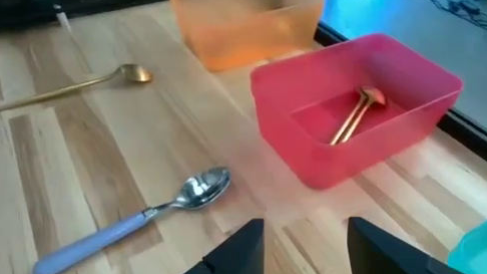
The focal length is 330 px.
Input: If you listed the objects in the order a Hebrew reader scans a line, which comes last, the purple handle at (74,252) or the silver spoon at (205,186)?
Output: the purple handle
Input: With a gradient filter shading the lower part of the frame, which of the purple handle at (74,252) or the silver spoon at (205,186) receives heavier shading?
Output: the purple handle
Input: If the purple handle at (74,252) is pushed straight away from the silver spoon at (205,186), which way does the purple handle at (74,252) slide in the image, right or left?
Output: left
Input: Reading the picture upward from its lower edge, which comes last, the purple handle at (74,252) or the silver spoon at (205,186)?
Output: the silver spoon
